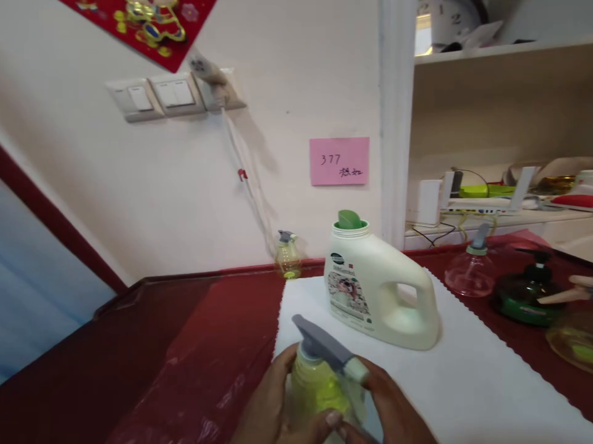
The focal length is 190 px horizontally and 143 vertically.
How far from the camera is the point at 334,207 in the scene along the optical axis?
514 mm

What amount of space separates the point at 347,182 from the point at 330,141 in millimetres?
129

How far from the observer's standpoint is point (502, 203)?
0.577 meters

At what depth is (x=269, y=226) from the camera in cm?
54.5

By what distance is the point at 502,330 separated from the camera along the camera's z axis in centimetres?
30.8

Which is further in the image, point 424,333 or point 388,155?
point 388,155

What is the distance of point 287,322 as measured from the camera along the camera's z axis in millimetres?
398

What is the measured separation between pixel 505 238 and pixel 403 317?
52.8 cm

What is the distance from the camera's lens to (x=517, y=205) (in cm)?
55.1

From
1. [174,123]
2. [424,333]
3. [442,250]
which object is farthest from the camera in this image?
[442,250]

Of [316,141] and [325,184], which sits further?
[325,184]

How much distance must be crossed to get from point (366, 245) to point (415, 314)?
0.178 metres

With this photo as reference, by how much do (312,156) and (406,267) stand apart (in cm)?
36.6

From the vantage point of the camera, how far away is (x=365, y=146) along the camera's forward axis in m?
0.438

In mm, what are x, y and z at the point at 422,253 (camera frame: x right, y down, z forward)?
(370, 122, 550)

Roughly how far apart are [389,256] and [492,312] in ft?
0.989

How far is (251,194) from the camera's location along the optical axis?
0.496 metres

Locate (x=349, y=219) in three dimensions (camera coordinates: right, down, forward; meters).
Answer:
(0.080, -0.006, 0.289)

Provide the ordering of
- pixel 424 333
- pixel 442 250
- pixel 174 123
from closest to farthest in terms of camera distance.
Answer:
pixel 424 333, pixel 174 123, pixel 442 250

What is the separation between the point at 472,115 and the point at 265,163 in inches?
36.02

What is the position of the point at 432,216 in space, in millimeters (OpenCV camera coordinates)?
(402, -21, 548)

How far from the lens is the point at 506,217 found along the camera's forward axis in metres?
0.571
